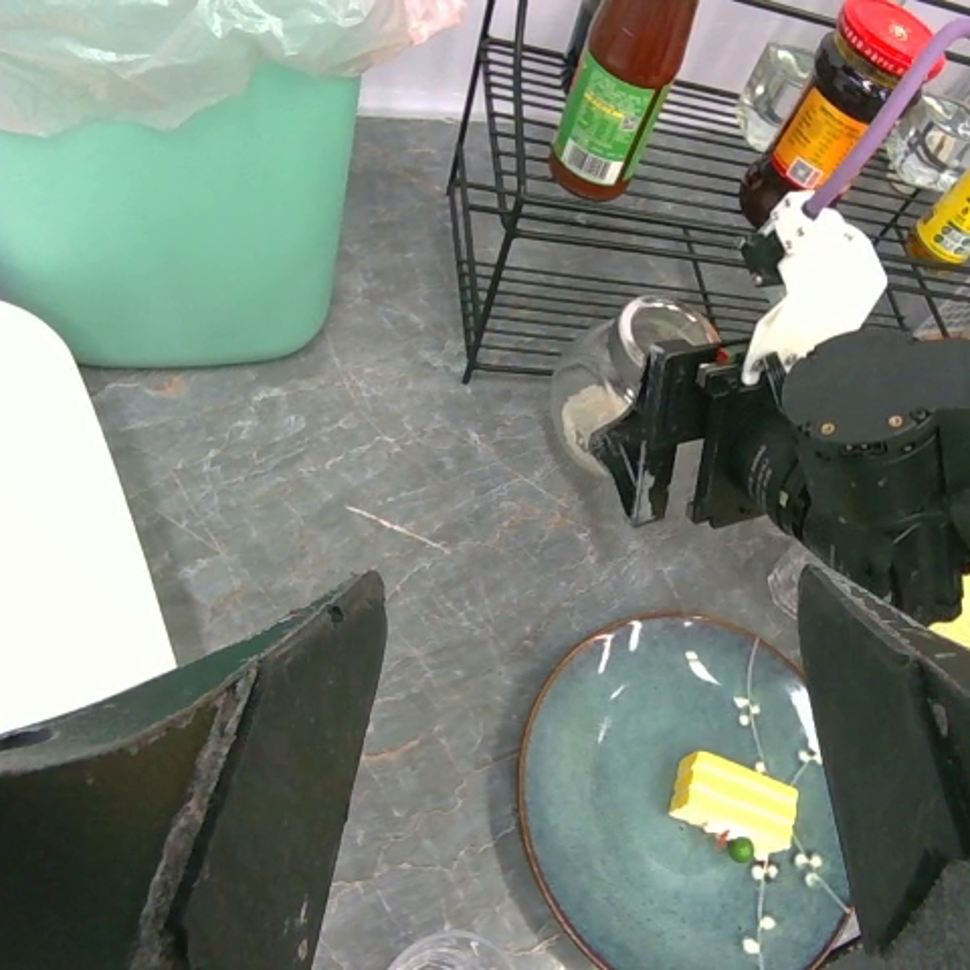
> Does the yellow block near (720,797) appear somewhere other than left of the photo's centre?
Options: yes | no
yes
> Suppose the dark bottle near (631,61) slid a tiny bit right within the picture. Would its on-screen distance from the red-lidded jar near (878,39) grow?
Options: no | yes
no
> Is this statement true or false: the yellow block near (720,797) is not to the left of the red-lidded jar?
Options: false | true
false
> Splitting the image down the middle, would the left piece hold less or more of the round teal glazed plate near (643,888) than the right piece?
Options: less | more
less
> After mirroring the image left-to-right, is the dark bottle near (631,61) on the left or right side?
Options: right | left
left
